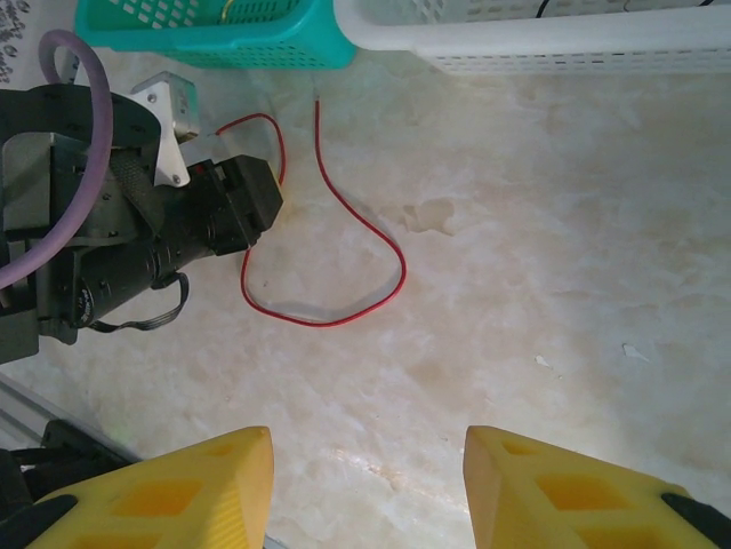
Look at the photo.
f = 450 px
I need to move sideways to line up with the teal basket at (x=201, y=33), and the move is 11.6 centimetres left.
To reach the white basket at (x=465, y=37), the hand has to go right.
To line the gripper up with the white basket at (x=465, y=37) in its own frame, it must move 8.5 centimetres up.
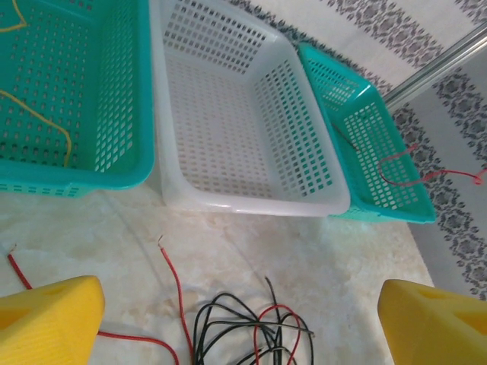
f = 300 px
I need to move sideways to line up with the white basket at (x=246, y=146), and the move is 0.9 centimetres right.
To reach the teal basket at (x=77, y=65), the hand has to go left.
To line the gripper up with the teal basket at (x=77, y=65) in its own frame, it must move 4.4 centimetres up.
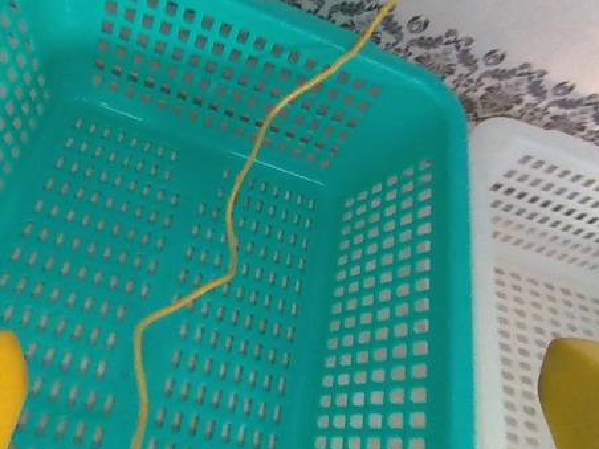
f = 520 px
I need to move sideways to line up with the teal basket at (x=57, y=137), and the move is 13.5 centimetres left.
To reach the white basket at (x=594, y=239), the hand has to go right.
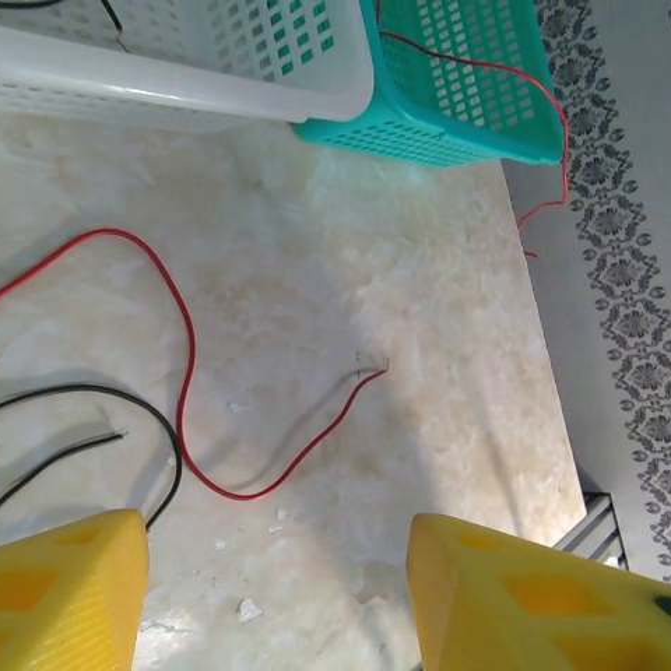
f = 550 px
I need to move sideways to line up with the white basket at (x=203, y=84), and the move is 3.0 centimetres left.
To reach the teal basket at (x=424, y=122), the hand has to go right.
